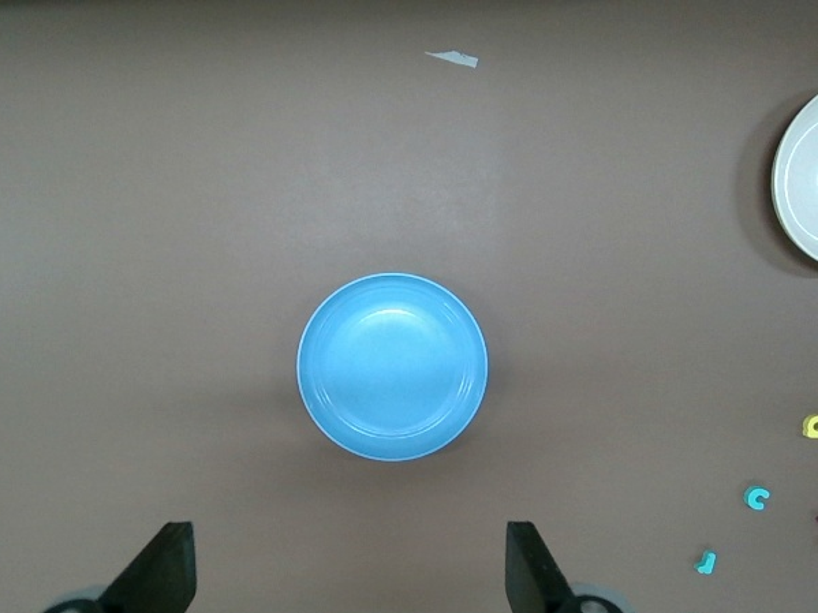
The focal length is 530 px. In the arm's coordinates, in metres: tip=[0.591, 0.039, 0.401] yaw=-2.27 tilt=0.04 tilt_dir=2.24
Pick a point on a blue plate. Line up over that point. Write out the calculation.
Blue plate: at (391, 361)
Spot straight below the gripper: (379, 344)
Gap right in the picture ≈ 0.013 m
Gap up in the picture ≈ -0.018 m
Picture right, in the arm's axes = (cos(yaw), sin(yaw)) = (cos(-2.27), sin(-2.27)) = (-0.644, -0.765)
Picture up, in the arm's axes = (-sin(yaw), cos(yaw)) = (0.765, -0.644)
Move = gap right × picture right + gap up × picture up = 0.013 × (-0.644, -0.765) + (-0.018) × (0.765, -0.644) = (-0.022, 0.002) m
Goal = tip + move = (0.591, 0.039) + (-0.022, 0.002) = (0.569, 0.041) m
Length of the move = √((-0.022)² + 0.002²) = 0.022 m
Lined up before moving (within 0.02 m)? 0.022 ≥ 0.02, so no
